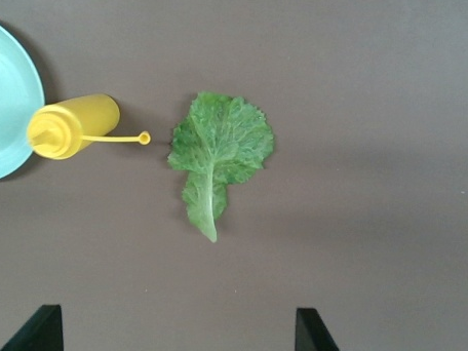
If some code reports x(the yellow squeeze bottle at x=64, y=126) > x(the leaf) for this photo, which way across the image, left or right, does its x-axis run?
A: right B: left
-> B
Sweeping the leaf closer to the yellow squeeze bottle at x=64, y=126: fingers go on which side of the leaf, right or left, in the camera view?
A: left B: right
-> B
